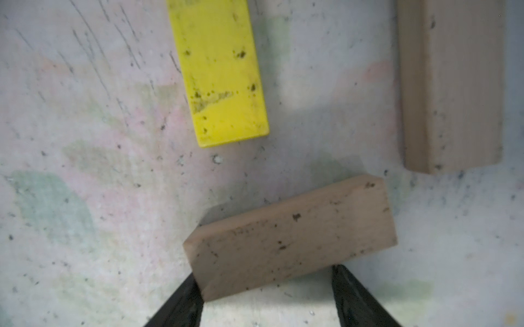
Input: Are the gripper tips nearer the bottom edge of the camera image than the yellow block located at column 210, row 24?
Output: Yes.
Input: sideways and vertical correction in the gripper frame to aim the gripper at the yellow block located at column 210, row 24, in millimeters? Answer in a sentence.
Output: Aligning the claw with the yellow block located at column 210, row 24 in the gripper's frame takes 21 millimeters to the left and 102 millimeters up.
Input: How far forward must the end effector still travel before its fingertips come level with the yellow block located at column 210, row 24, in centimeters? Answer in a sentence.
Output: The gripper's remaining advance to be level with the yellow block located at column 210, row 24 is 2.0 centimeters.
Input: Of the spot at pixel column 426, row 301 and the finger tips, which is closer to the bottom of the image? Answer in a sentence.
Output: The spot at pixel column 426, row 301 is closer to the bottom edge than the finger tips.
